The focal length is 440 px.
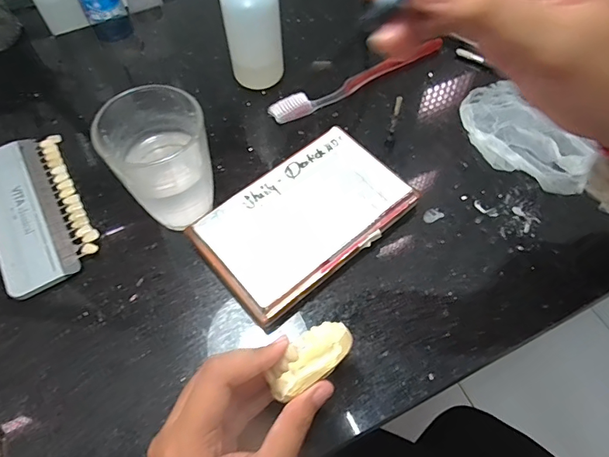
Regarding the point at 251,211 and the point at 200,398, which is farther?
the point at 251,211

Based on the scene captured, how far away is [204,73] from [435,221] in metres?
0.257

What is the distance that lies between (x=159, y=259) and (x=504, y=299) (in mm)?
251

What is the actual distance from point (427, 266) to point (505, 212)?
8.1 centimetres

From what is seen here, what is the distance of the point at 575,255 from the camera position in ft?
1.072

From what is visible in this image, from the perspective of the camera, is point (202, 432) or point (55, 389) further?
point (55, 389)

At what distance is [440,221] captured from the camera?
34.3cm

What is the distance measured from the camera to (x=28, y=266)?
320mm

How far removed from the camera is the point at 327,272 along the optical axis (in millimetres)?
309

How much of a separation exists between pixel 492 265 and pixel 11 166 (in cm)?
38.9

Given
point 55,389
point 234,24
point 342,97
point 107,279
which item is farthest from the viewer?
point 342,97

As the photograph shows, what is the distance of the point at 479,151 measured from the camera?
37.6 centimetres

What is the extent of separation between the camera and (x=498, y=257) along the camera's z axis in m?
0.326

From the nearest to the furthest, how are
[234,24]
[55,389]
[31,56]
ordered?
1. [55,389]
2. [234,24]
3. [31,56]

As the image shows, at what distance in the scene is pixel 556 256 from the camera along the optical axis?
326 mm

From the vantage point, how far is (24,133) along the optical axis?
542 mm

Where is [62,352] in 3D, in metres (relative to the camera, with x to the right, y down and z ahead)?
(-0.162, 0.083, 0.296)

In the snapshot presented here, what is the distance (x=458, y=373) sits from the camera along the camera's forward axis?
28.7 centimetres

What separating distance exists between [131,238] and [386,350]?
0.206 m

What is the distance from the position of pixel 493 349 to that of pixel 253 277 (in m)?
0.168

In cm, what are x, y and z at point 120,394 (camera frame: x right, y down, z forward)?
(-11.8, 10.6, 28.4)

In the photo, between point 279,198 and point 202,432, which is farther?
point 279,198

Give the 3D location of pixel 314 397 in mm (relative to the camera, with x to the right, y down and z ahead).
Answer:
(5, 89, 233)
